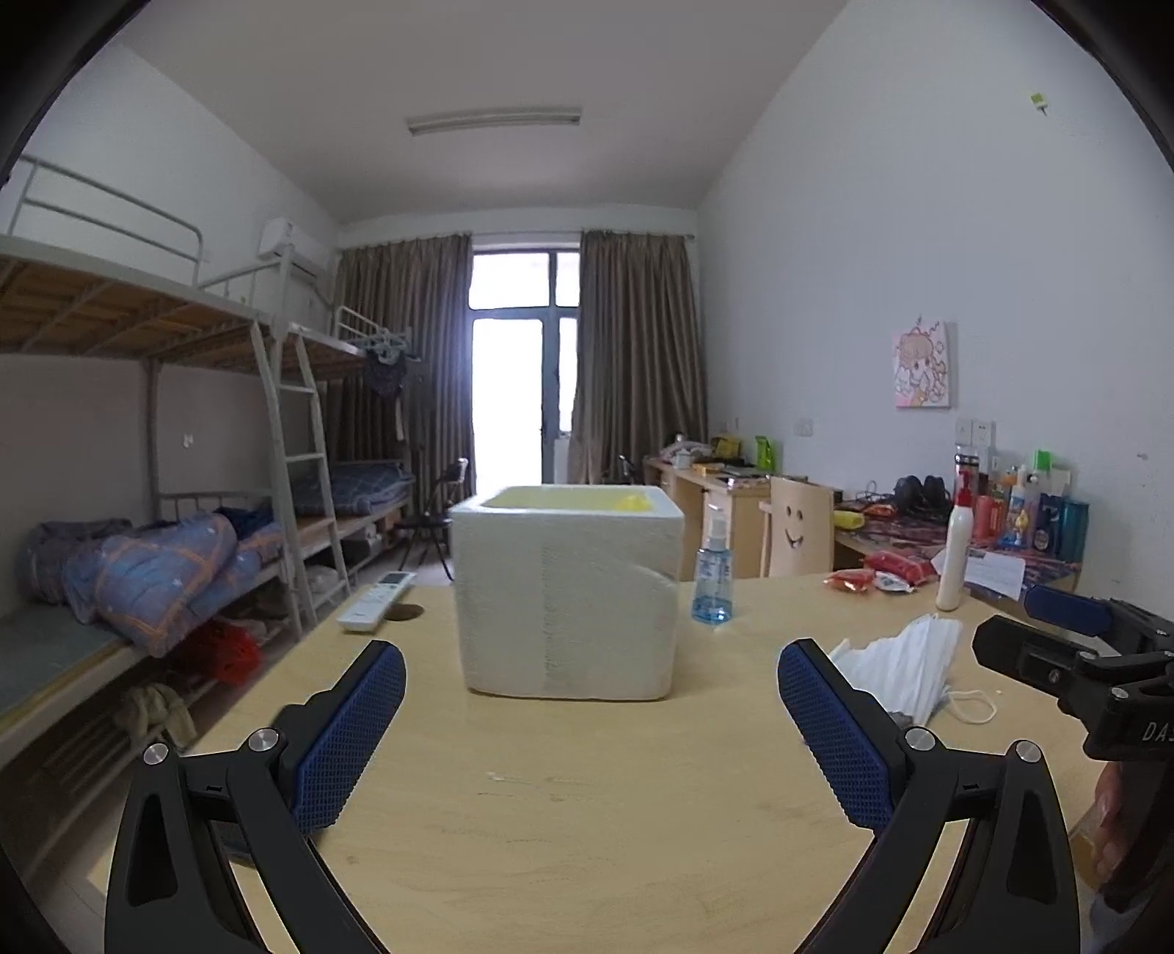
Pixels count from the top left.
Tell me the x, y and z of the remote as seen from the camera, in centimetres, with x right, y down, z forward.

(-26.1, 11.9, 46.7)

